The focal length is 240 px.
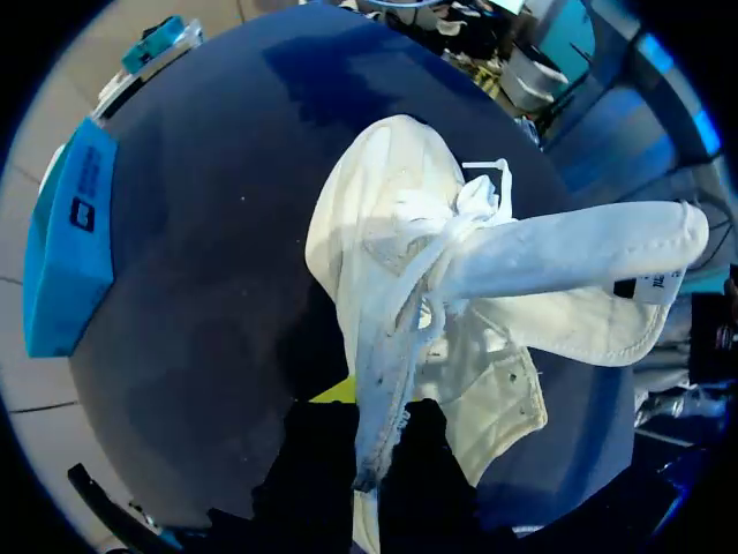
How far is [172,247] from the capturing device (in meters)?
0.221

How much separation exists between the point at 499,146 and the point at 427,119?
103mm

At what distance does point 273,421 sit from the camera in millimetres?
199

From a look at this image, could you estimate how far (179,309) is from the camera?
0.693 ft

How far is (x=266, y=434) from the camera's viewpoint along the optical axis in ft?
0.645

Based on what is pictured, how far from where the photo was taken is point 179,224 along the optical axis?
0.225 meters

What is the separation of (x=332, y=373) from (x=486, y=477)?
0.225m

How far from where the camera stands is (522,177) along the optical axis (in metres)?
0.246

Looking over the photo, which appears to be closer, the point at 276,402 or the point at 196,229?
the point at 276,402

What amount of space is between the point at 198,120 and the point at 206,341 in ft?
1.097

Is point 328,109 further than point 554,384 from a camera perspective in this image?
Yes

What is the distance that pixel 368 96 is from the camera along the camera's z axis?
0.258 m

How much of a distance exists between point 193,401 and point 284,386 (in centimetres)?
12.2

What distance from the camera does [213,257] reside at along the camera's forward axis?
0.221 metres

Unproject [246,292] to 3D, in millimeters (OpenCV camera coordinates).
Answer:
(-117, 10, 217)

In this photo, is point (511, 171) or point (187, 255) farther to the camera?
point (511, 171)

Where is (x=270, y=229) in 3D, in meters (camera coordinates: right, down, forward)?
(-0.096, -0.053, 0.226)

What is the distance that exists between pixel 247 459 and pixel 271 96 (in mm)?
468

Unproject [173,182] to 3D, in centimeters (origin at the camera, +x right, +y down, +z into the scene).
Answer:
(-26.4, -13.6, 23.4)

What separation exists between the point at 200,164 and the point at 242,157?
70 millimetres

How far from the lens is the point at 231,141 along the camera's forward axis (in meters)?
0.243
